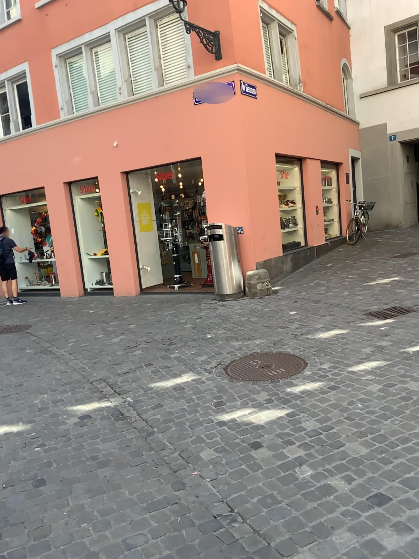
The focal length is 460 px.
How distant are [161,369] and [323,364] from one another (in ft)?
5.09

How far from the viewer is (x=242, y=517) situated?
7.09 ft

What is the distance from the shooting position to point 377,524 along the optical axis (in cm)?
200

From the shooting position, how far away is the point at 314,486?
2314 millimetres

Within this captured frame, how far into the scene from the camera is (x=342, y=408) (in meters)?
3.12

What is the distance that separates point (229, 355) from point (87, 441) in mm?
1913

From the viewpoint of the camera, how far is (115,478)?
8.56ft

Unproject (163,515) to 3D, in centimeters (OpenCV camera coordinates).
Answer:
(-22, 114, 223)

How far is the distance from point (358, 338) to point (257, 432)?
6.57ft

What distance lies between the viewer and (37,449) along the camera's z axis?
120 inches

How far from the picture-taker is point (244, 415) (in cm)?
328

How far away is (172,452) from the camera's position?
2.86 m

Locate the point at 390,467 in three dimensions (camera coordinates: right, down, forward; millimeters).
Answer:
(919, 965, 2371)

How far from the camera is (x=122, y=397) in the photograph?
390cm

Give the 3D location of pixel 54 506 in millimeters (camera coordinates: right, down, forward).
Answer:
(-796, 1169, 2377)

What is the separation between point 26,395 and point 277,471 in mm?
2621
